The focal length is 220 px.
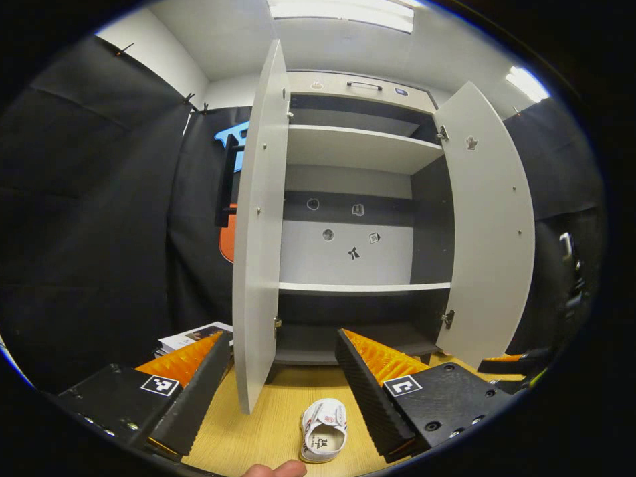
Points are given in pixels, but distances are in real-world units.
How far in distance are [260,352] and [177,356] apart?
0.678ft

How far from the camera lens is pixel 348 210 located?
0.722 m

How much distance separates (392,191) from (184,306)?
0.983 m

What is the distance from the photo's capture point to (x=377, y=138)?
51.3 centimetres

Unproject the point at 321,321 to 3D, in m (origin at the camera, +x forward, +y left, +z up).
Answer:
(0.645, -0.017, -0.303)

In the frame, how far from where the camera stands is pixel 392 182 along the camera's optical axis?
2.462ft

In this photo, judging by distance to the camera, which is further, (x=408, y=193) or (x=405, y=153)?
(x=408, y=193)

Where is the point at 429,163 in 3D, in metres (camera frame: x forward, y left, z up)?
(0.611, -0.385, 0.281)

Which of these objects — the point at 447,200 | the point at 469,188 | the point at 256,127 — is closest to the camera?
the point at 256,127

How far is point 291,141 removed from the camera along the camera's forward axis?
0.555 m

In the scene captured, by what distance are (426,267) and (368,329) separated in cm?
28.5

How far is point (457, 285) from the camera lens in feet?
1.450

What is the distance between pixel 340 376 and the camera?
484mm

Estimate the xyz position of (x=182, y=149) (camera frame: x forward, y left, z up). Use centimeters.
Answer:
(79.0, 63.3, 49.5)

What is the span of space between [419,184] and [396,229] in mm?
206

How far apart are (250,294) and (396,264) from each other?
2.073 feet

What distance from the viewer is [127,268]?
53.9cm

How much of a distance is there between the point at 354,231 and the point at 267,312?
48.1cm

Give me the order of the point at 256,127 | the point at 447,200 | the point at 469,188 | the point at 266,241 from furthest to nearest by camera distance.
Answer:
the point at 447,200 → the point at 469,188 → the point at 266,241 → the point at 256,127

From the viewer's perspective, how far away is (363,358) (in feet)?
0.353

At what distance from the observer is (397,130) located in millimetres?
636

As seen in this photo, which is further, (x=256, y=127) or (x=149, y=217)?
(x=149, y=217)

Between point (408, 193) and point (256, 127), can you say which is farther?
point (408, 193)
